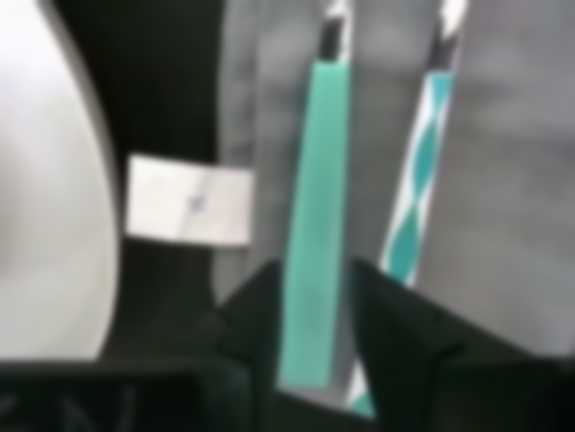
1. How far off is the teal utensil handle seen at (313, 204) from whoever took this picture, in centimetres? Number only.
11.7
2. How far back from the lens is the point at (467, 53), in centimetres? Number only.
10.6
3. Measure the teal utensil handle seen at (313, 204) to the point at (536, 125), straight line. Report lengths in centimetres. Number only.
6.8
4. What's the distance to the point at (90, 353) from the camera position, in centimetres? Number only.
15.5
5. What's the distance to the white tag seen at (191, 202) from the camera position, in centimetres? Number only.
12.8
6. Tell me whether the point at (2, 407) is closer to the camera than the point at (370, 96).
Yes
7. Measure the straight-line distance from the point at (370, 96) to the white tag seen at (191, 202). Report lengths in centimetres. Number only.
6.5
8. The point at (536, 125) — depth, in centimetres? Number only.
11.0
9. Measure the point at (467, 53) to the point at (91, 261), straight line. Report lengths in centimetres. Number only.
14.3
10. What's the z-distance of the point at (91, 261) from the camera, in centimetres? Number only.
14.5
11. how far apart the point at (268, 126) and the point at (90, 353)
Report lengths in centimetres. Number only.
11.6
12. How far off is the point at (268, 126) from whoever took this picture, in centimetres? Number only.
12.1
